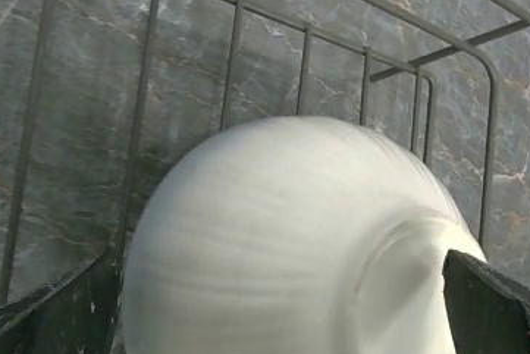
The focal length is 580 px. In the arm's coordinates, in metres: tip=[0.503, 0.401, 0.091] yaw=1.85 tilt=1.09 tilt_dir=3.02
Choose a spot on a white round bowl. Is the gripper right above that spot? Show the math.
White round bowl: at (262, 332)
Where the gripper would land: (280, 266)
Offset right in the image ~ -0.010 m
Offset up in the image ~ -0.016 m
Image right, in the arm's axes = (cos(yaw), sin(yaw)) = (cos(1.85), sin(1.85)) = (-0.276, 0.961)
Image up, in the arm's axes = (-sin(yaw), cos(yaw)) = (-0.961, -0.276)
Move = offset right * image right + offset up * image up = -0.010 * (-0.276, 0.961) + (-0.016) * (-0.961, -0.276) = (0.018, -0.005) m
Target = tip + move = (0.503, 0.401) + (0.018, -0.005) = (0.521, 0.396) m
Distance to move = sqrt(0.018**2 + (-0.005)**2) = 0.019 m
Lined up (within 0.02 m)? 0.019 < 0.02, so yes
